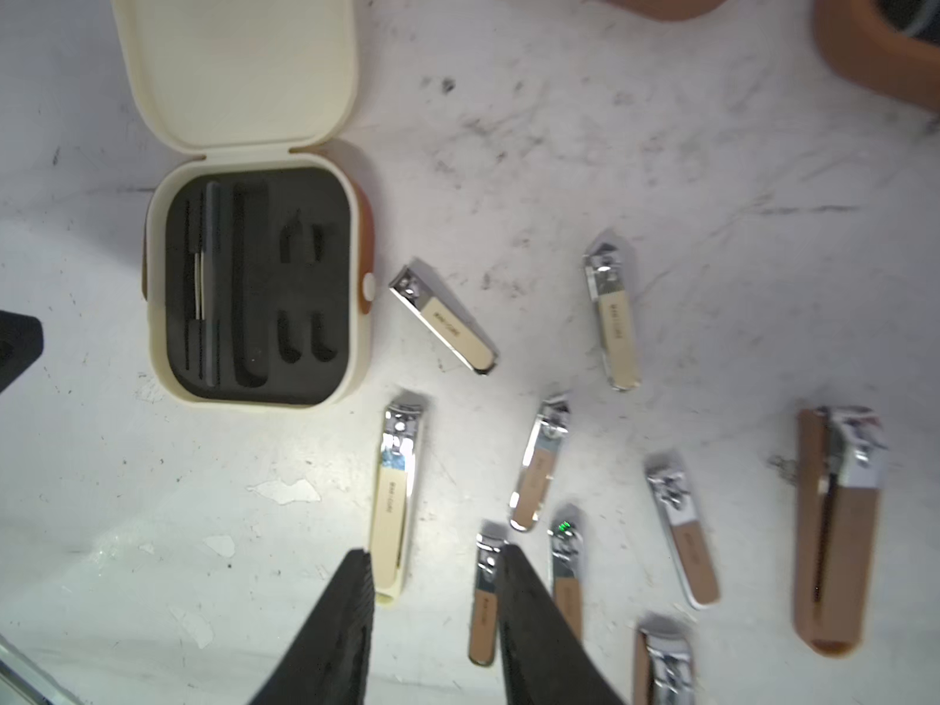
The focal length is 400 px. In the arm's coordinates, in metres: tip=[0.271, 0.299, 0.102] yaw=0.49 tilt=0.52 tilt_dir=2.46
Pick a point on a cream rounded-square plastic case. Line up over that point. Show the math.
Cream rounded-square plastic case: at (243, 74)
Spot straight below the gripper: (473, 469)
Offset right in the image ~ -0.097 m
Offset up in the image ~ 0.160 m
Image right, in the arm's axes = (cos(yaw), sin(yaw)) = (cos(0.49), sin(0.49)) = (0.882, 0.471)
Image up, in the arm's axes = (-sin(yaw), cos(yaw)) = (-0.471, 0.882)
Move = offset right * image right + offset up * image up = -0.097 * (0.882, 0.471) + 0.160 * (-0.471, 0.882) = (-0.161, 0.095) m
New position = tip + move = (0.271, 0.299) + (-0.161, 0.095) = (0.110, 0.394) m
Length of the move = sqrt((-0.161)**2 + 0.095**2) = 0.187 m
Lined up before moving (within 0.02 m)? 0.187 >= 0.02, so no
